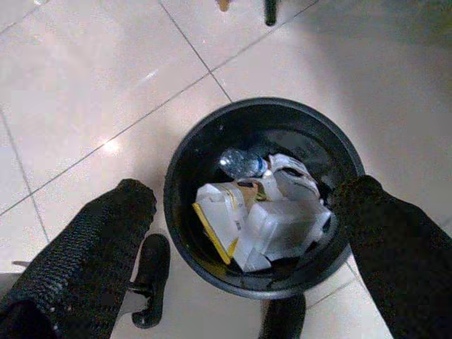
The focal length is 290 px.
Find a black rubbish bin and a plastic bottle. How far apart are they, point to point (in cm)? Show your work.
Black rubbish bin: pixel (267, 126), depth ≈ 44.3 cm
Plastic bottle: pixel (239, 164), depth ≈ 45.6 cm
Difference across the image ≈ 7.2 cm
Depth difference = 45.6 − 44.3 = 1.3 cm
Straight-line distance = √(difference across the image² + depth difference²) = √(7.2² + 1.3²) = 7.3 cm
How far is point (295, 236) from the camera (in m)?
0.42
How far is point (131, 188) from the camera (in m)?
0.09
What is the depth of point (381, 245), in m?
0.08
